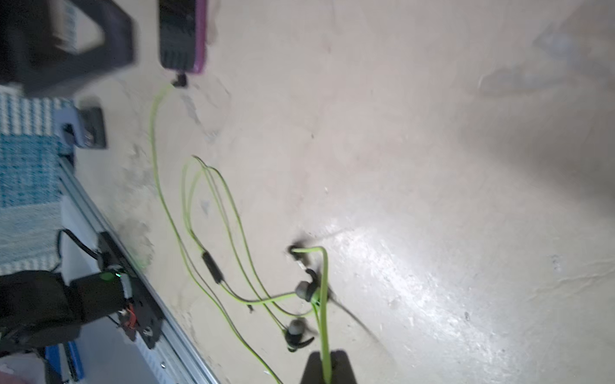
Question: How far from the camera would you say the spot at (58, 295) is?
(1) 226 mm
(2) 128 mm
(3) 700 mm
(4) 397 mm
Answer: (4) 397 mm

Question: How far from the camera would you say the spot at (492, 79) is?
(1) 143 mm
(2) 72 mm
Answer: (1) 143 mm

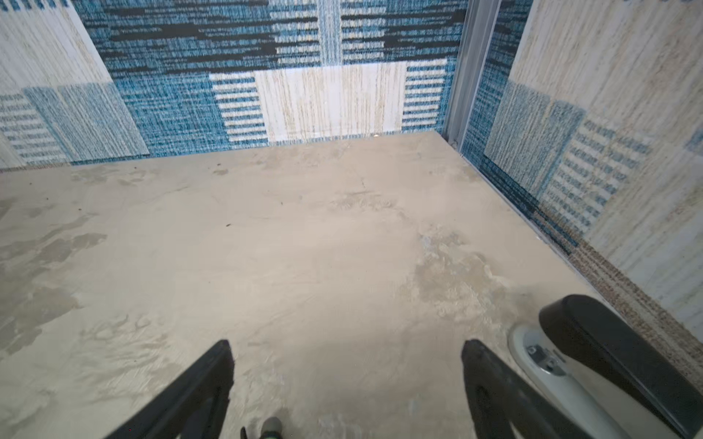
Question: How far from the camera would you say the spot at (88, 325) is?
(1) 125 mm
(2) 204 mm
(3) 331 mm
(4) 77 mm
Answer: (2) 204 mm

Question: How far from the camera would you say the spot at (219, 68) is?
(1) 83 mm
(2) 843 mm
(3) 180 mm
(4) 389 mm
Answer: (4) 389 mm

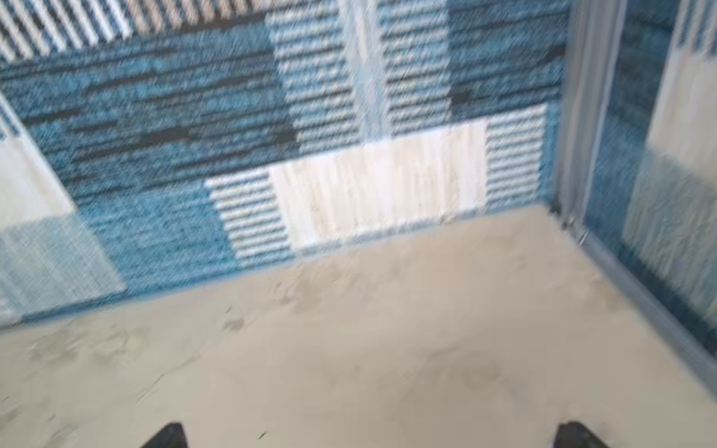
Question: How far from the camera would you say the spot at (515, 272) is?
(1) 398 mm
(2) 263 mm
(3) 601 mm
(4) 909 mm
Answer: (1) 398 mm

Question: How far from the camera would you say the spot at (396, 118) is?
(1) 733 mm
(2) 146 mm
(3) 428 mm
(4) 250 mm
Answer: (3) 428 mm

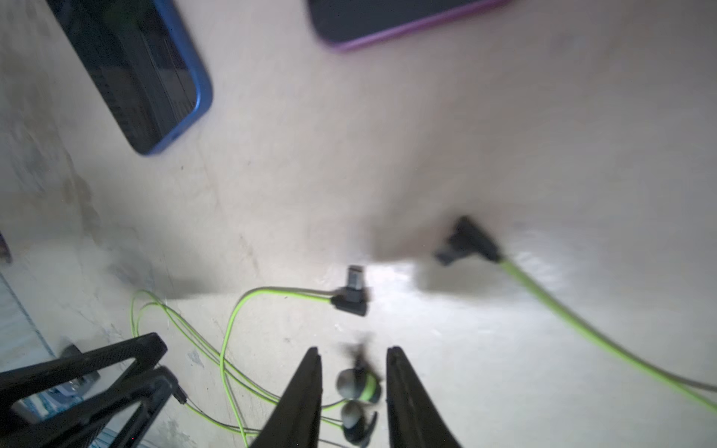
Question: How far from the camera would you say the spot at (119, 198) is?
(1) 185 mm
(2) 114 mm
Answer: (1) 185 mm

Question: How far from the camera would you say the spot at (90, 310) is?
(1) 276 mm
(2) 183 mm
Answer: (1) 276 mm

